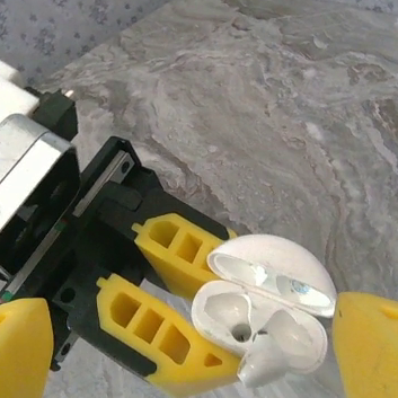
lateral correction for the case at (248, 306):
right
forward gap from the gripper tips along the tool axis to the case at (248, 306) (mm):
40
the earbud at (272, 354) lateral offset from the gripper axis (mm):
25 to the right
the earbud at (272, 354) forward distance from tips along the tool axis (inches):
1
